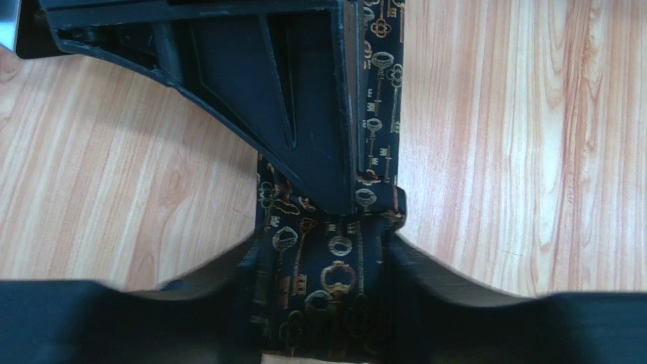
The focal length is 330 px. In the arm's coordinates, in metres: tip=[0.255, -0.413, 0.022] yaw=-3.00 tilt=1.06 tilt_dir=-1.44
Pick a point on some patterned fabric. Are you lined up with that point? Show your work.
Patterned fabric: at (317, 294)
Spot straight below the gripper: (326, 227)
Error right in the image: about -0.004 m
Error up in the image: about -0.025 m
Image right, in the arm's axes = (cos(yaw), sin(yaw)) = (cos(-3.00), sin(-3.00)) = (-0.990, -0.141)
Image up, in the arm's axes = (-sin(yaw), cos(yaw)) = (0.141, -0.990)
Move = error right * image right + error up * image up = -0.004 * (-0.990, -0.141) + (-0.025) * (0.141, -0.990) = (0.000, 0.025) m
Goal = tip + move = (0.255, -0.413) + (0.000, 0.025) = (0.255, -0.388) m
Distance to move = sqrt(0.000^2 + 0.025^2) = 0.025 m
Lined up (within 0.02 m)? 0.025 >= 0.02, so no
